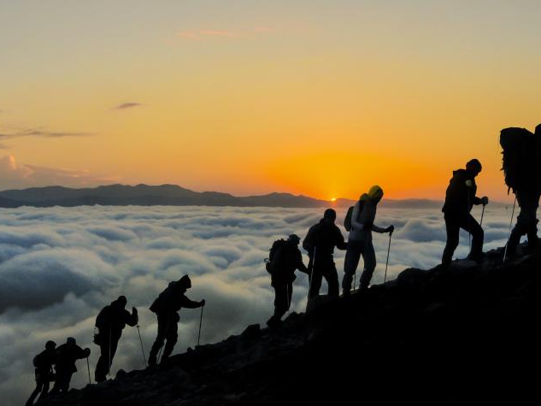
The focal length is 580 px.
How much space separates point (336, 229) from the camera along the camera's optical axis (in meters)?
13.4

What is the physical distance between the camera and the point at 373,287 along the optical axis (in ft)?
44.5

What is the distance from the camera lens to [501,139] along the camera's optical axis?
11597mm

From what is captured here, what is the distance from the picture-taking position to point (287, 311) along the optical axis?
53.6 ft

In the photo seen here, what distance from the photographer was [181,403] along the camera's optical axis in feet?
35.8

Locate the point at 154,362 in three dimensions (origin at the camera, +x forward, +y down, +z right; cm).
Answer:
(1685, 462, -336)

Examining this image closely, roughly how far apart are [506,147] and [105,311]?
11.7 metres

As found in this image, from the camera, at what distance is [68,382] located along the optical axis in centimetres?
1775

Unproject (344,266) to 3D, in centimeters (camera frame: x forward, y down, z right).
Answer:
(1330, 144, 169)

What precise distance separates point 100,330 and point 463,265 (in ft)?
34.2

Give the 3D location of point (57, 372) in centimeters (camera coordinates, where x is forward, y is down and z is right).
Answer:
(1776, 516, -649)

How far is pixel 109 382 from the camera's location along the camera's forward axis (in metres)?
15.8

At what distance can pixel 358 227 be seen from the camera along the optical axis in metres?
12.7

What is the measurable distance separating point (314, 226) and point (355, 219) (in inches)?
47.9

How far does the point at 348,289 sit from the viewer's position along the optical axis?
526 inches
